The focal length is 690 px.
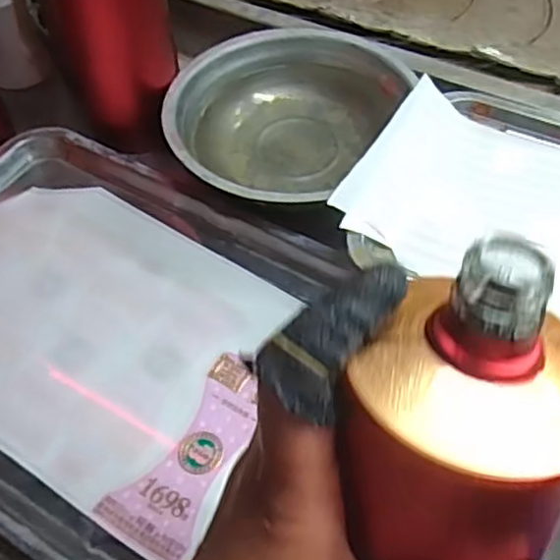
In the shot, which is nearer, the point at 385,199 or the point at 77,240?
the point at 385,199

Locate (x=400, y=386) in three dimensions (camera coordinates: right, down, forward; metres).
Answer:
(0.035, 0.030, 0.197)

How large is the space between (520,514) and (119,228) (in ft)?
1.265

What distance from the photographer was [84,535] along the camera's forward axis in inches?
15.84

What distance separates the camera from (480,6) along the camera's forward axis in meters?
0.640

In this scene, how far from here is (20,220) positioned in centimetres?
53.9

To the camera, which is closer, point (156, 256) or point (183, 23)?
point (156, 256)

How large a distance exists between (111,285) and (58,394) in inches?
3.42

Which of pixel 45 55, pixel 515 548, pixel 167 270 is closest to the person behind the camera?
pixel 515 548

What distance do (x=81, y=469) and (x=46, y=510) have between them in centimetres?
2.8

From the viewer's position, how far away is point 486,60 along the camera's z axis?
579mm

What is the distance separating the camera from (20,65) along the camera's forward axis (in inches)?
24.39

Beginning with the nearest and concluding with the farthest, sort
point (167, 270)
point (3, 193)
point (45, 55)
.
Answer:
1. point (167, 270)
2. point (3, 193)
3. point (45, 55)

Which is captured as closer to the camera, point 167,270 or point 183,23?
point 167,270

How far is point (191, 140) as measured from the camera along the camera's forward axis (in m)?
0.557

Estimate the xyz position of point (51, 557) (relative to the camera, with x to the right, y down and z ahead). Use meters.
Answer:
(-0.119, 0.144, 0.373)

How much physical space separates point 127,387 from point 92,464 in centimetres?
5.2

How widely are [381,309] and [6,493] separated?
305mm

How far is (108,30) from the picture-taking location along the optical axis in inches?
20.32

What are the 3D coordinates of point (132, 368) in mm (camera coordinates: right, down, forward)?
(-97, 58, 462)

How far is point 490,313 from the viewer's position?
19.0 centimetres

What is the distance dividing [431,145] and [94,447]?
299 millimetres

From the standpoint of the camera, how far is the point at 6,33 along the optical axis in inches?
23.72
